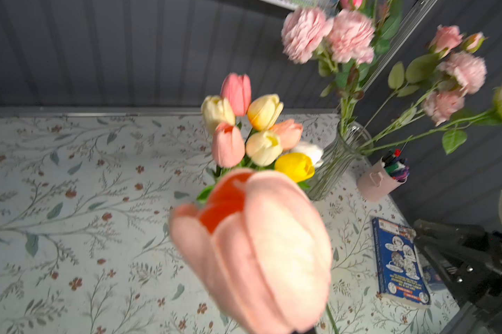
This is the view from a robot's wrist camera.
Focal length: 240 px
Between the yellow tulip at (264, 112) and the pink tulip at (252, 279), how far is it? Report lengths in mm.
225 mm

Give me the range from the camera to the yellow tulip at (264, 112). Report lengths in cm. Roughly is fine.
26 cm

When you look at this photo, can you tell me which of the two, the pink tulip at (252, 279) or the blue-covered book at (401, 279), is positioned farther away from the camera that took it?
the blue-covered book

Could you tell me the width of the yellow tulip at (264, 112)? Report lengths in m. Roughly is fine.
0.04 m

